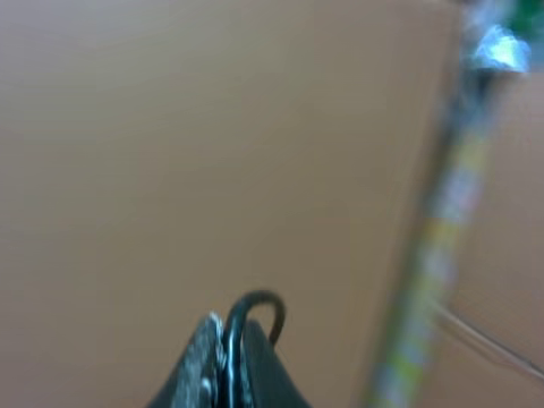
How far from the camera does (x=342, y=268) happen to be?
397mm

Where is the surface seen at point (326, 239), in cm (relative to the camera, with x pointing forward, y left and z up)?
(37.9, -5.4, -3.6)

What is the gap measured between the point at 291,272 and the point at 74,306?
0.685 feet

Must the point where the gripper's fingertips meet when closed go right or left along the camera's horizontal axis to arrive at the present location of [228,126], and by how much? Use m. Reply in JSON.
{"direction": "left", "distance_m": 0.029}

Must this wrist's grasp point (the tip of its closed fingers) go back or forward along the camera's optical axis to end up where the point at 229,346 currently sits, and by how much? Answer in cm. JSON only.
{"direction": "back", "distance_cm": 1.8}

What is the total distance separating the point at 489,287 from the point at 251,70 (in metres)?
0.333

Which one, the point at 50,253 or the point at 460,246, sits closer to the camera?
the point at 50,253

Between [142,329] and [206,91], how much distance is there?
229 mm

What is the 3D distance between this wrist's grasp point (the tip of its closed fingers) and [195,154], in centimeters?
23.7

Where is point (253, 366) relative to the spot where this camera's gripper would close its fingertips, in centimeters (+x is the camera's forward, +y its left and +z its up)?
(-2.7, -0.6, 0.4)

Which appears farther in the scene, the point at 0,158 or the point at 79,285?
the point at 79,285

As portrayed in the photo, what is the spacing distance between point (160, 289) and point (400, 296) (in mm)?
270

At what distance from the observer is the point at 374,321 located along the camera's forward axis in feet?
1.417

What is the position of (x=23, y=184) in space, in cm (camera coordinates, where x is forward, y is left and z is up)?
(27.8, 20.1, 1.6)

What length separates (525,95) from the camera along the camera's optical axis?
0.387m

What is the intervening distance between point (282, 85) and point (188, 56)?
0.083 meters

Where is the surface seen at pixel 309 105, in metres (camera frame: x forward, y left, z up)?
(0.331, -0.033, 0.087)

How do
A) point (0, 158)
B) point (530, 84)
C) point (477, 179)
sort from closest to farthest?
point (0, 158), point (530, 84), point (477, 179)

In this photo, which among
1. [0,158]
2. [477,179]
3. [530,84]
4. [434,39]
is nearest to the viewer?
[0,158]

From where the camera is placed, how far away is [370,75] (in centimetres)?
34.2

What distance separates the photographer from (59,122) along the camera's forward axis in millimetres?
275

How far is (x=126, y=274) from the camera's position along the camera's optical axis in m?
0.326

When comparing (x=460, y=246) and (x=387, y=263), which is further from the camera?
(x=460, y=246)

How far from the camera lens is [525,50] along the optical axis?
38.3 centimetres

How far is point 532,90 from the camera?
0.381 metres

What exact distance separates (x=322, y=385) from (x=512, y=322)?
20.8cm

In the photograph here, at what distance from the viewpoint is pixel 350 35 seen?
32.6 centimetres
